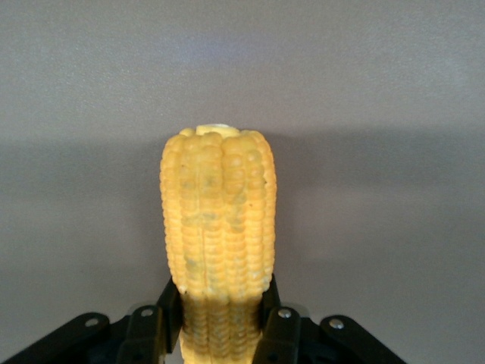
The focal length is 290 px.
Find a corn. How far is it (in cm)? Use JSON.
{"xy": [217, 177], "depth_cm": 11.0}
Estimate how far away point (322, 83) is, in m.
0.144
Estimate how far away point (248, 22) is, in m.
0.138
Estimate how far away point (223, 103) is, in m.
0.147
